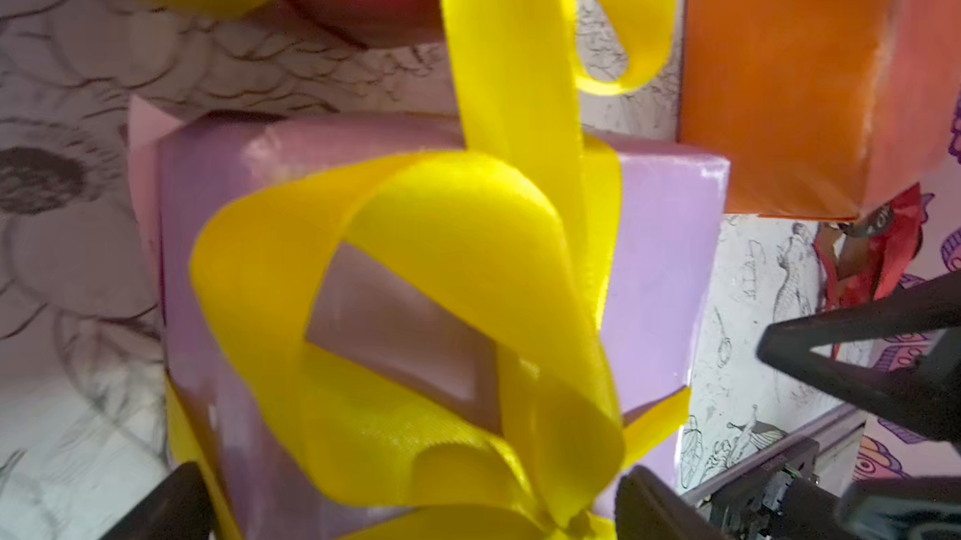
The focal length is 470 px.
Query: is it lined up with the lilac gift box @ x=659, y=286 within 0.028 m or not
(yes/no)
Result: no
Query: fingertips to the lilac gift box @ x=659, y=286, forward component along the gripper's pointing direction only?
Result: About 4.2 cm along the axis.
